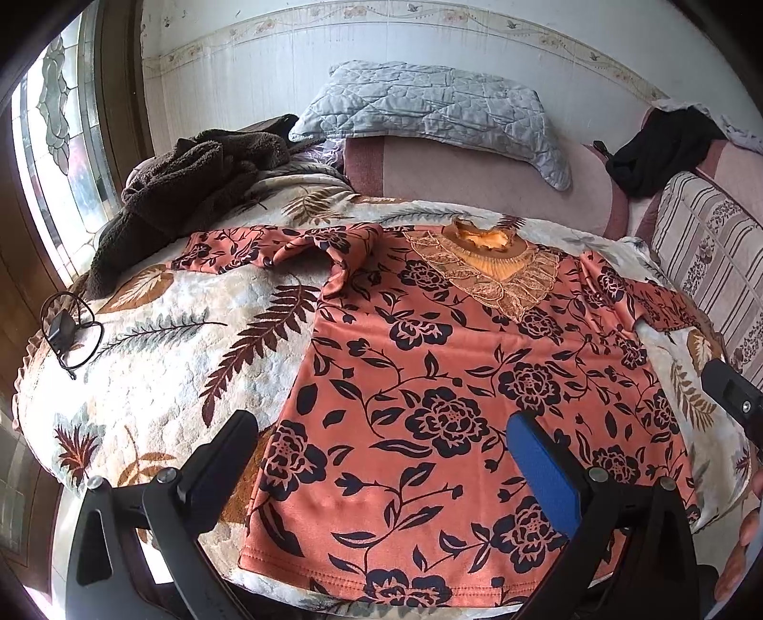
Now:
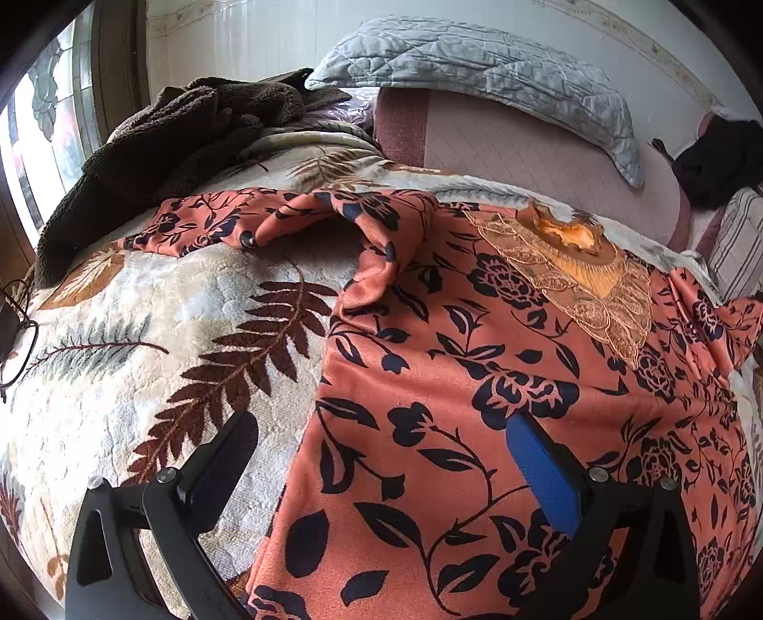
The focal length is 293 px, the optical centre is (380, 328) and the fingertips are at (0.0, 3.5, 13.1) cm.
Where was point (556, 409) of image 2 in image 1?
[439, 339]
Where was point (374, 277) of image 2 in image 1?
[338, 278]
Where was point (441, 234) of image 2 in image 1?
[384, 250]
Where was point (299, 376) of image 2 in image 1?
[302, 331]
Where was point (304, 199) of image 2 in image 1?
[299, 240]
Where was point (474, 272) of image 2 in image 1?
[402, 272]
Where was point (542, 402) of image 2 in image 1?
[429, 334]
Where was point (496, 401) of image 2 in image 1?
[402, 335]
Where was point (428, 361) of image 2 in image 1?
[366, 316]
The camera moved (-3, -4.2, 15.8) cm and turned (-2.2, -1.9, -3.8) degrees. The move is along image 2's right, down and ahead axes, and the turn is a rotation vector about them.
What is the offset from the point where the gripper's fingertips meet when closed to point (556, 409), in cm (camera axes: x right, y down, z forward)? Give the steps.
Match in image 1: (439, 339)
Lens distortion: too large to triangulate
Depth by eye ≈ 14.0 cm
Right of the camera ≈ 10.0 cm
Down from the camera ≈ 4.6 cm
Offset = (right, down, depth) - fingertips = (10.0, 4.6, 14.0) - (0.0, 3.5, 13.1) = (10.0, 1.1, 0.9) cm
Between the fingers? no
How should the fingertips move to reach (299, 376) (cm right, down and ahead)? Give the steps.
Match in image 1: (302, 331)
Lens distortion: small
With the camera's turn undone = (302, 331) rotated by (2.2, 1.9, 3.8) degrees = (313, 315)
Shift in y = 315 - 376 = -61 px
Pixels from centre = 315 - 328 = -13 px
Depth = (focal length · move down - pixels from centre · move ahead) / shift = (293 · (-4.2) - (-13) · 15.8) / (-61) = (-1230.6 - (-205.4)) / (-61) = -1025.2 / (-61) = 16.8 cm
Right of the camera ≈ -4.8 cm
Down from the camera ≈ 2.8 cm
Offset = (right, down, depth) - fingertips = (-4.8, 2.8, 16.8) - (0.0, 3.5, 13.1) = (-4.8, -0.7, 3.7) cm
Between the fingers? no
